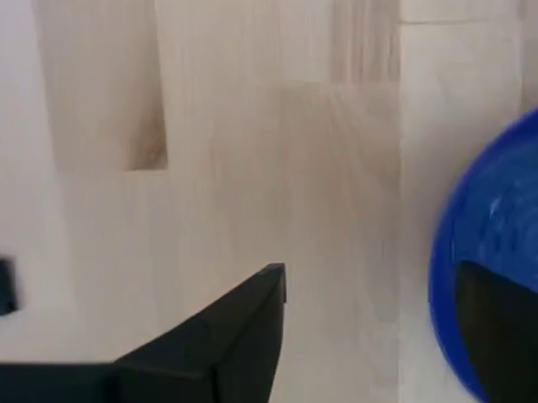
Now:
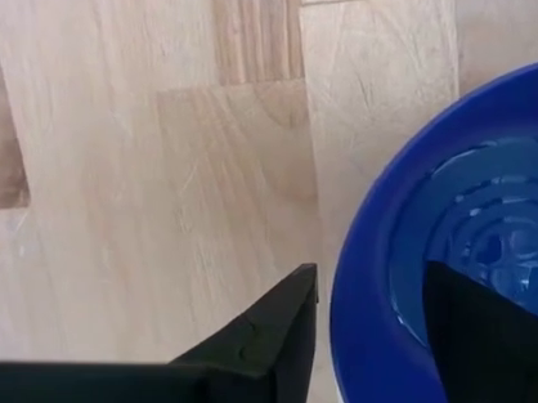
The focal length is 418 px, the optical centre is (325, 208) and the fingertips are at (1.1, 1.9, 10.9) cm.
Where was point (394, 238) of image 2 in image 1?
[455, 223]
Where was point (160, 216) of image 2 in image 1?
[271, 186]
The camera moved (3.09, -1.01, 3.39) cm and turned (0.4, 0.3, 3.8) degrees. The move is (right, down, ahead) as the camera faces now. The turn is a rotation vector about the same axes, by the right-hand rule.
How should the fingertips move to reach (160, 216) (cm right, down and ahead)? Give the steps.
In image 1: (271, 186)
Lens distortion: small
Corrected for the turn = (271, 186) rotated by (-0.4, -0.3, -3.8) degrees = (268, 193)
Disparity in x = 268 - 160 = 108 px
Pixels from centre = 268 - 325 = -57 px
Depth = (focal length * move right - pixels from centre * move ahead) / disparity = (418 * 3.09 - (-57) * 3.39) / 108 = (1291.62 - (-193.23)) / 108 = 1484.85 / 108 = 13.7 cm
Right of the camera = (x - centre x) * depth / focal length = (160 - 325) * 13.7 / 418 = -5.4 cm
Down from the camera = (y - centre y) * depth / focal length = (216 - 208) * 13.7 / 418 = 0.3 cm
Offset = (right, down, depth) - fingertips = (-5.4, 0.3, 13.7) - (1.1, 1.9, 10.9) = (-6.5, -1.6, 2.8) cm
Between the fingers? no
